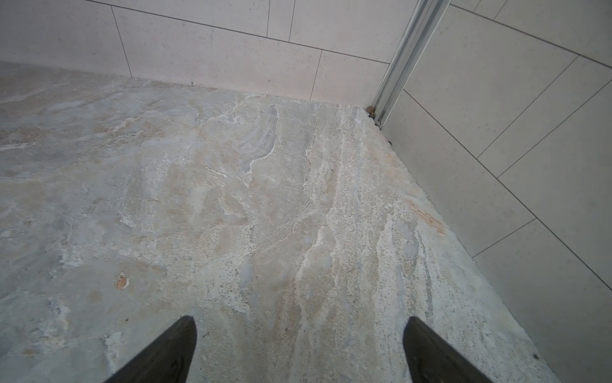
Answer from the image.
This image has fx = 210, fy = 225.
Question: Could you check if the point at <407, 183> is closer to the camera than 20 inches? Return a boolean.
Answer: true

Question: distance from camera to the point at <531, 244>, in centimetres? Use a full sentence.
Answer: The point at <531, 244> sits 24.8 centimetres from the camera.

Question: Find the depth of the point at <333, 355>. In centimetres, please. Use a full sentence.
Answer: The range from the camera to the point at <333, 355> is 15.8 centimetres.

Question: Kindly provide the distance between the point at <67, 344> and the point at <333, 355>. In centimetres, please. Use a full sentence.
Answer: Between the point at <67, 344> and the point at <333, 355>, the distance is 17.2 centimetres.

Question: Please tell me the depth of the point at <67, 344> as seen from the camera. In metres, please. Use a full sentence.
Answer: In this image, the depth of the point at <67, 344> is roughly 0.131 metres.

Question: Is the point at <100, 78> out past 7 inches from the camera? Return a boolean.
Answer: true

